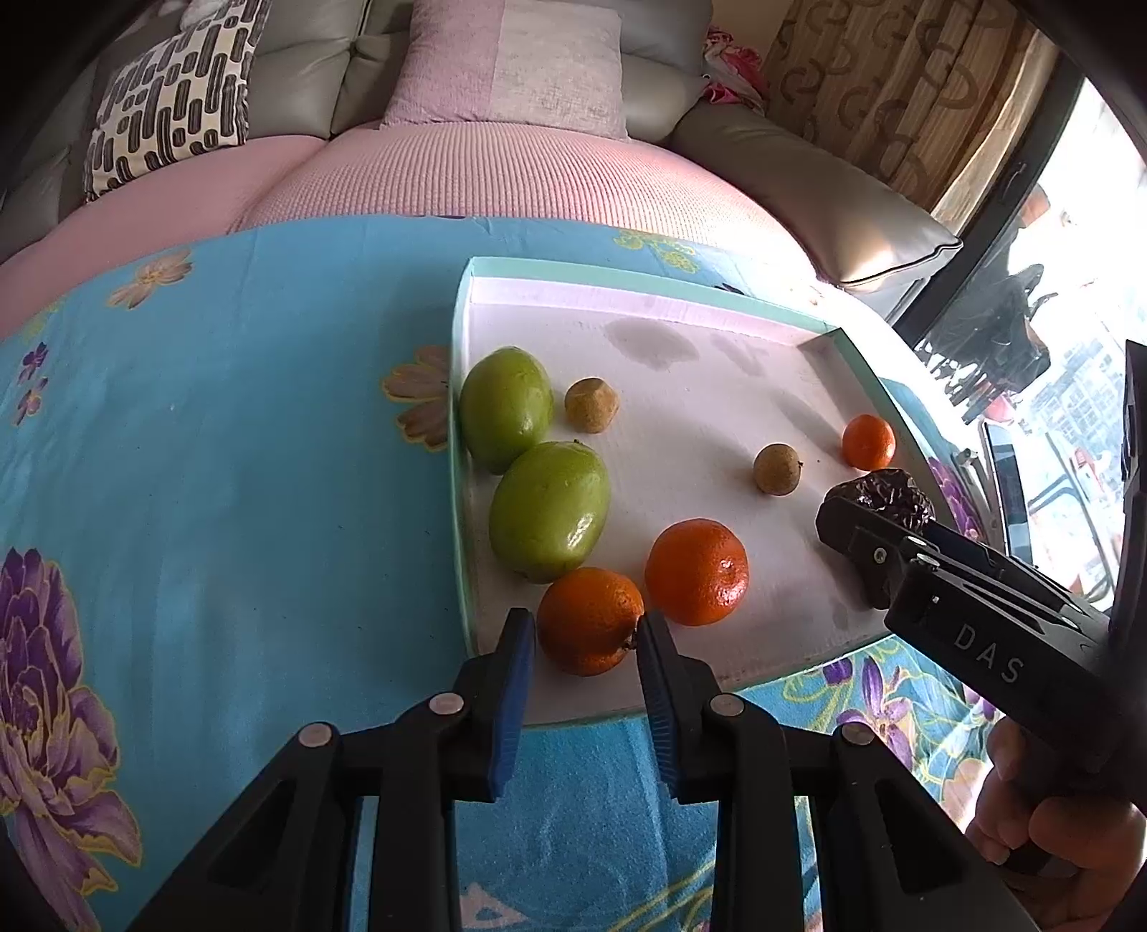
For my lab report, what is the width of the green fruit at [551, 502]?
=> 36 millimetres
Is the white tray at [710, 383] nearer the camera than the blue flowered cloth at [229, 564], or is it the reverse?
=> the blue flowered cloth
